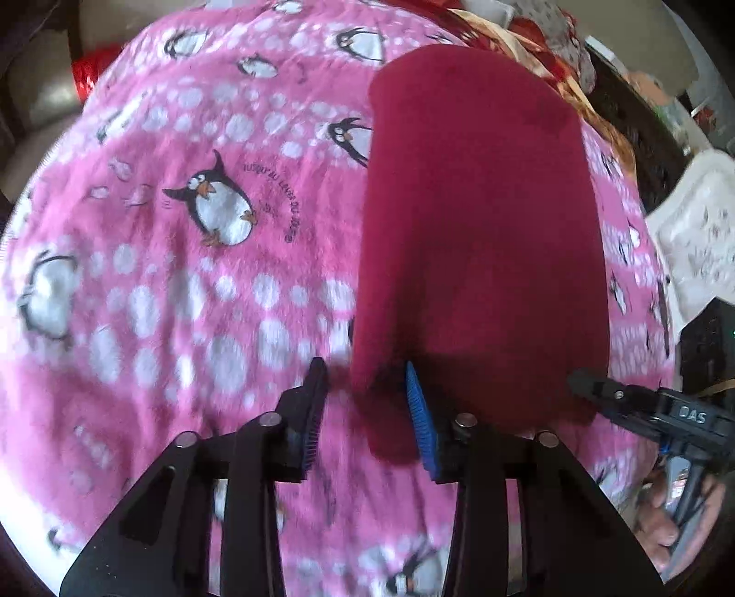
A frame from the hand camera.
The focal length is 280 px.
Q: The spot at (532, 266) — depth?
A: 13.3 cm.
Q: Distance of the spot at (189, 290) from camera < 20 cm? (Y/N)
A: Y.
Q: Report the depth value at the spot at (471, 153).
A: 12.6 cm.
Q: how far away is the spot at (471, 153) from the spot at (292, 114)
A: 11.8 cm.
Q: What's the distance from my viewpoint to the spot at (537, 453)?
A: 6.1 cm.
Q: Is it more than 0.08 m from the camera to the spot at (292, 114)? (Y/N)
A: Y.
